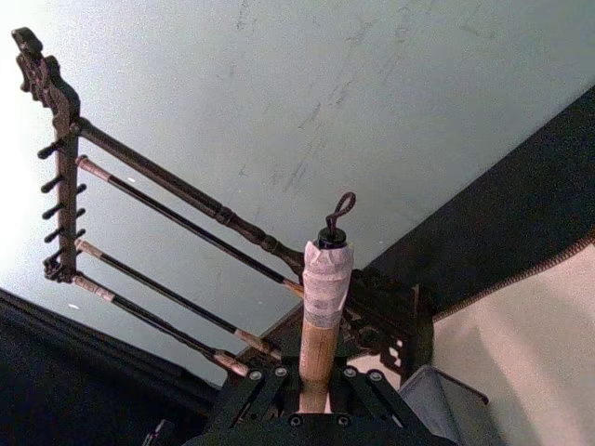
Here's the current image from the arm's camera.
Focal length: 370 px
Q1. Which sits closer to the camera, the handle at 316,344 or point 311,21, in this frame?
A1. The handle at 316,344

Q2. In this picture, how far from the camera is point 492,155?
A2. 370 mm

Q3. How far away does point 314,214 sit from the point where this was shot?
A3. 499 mm

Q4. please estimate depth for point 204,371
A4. 1053 mm

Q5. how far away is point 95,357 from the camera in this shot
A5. 1011 mm

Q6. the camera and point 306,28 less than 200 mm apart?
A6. No

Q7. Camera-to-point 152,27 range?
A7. 377 mm

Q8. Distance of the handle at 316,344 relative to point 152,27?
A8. 380 mm

